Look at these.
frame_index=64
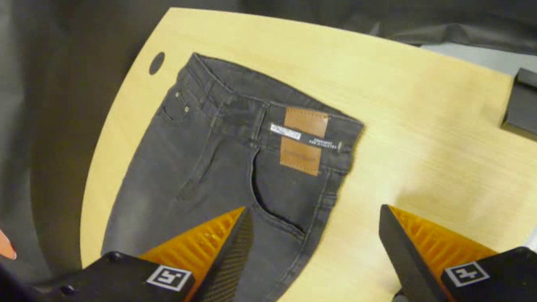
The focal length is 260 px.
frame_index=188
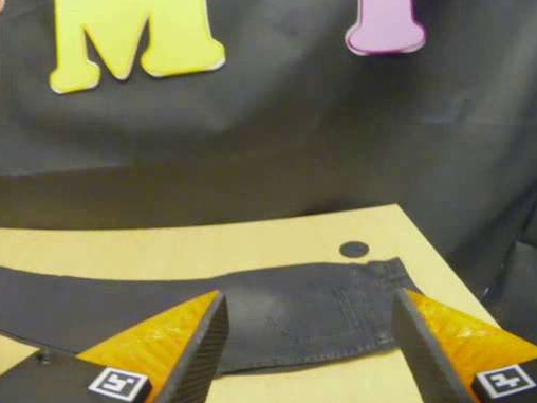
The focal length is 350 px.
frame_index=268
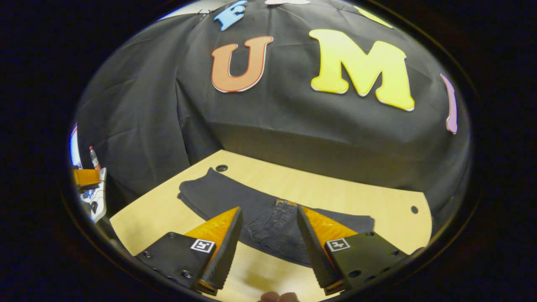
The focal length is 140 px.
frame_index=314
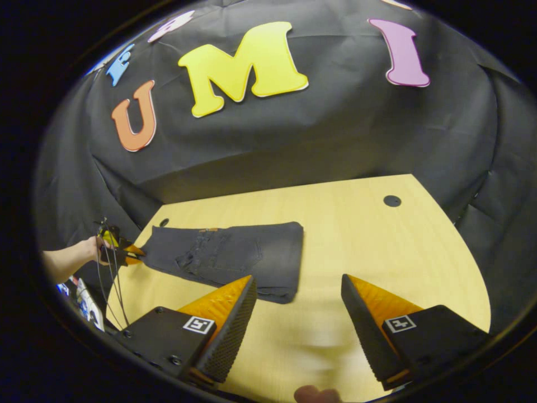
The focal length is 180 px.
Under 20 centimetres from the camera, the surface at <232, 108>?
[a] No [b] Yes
[a]
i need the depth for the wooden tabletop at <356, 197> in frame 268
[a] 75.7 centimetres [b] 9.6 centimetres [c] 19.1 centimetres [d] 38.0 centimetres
[d]
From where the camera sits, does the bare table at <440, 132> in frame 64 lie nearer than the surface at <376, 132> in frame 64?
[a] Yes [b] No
[a]
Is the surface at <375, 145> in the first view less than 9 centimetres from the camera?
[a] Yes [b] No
[b]
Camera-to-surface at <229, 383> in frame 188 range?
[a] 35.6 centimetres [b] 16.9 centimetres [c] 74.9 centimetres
[a]
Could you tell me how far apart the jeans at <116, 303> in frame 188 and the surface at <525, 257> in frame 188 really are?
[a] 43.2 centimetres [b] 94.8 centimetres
[b]
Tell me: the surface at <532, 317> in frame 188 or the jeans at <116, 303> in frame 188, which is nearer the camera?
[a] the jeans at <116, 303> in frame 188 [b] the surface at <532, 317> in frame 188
[a]
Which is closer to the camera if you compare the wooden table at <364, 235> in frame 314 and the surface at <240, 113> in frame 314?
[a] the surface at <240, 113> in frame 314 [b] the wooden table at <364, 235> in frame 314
[b]
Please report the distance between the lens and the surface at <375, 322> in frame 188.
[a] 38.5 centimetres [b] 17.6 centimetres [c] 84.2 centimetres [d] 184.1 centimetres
[a]
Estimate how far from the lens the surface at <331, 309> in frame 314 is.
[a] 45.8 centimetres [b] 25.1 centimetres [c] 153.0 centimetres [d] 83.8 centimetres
[b]
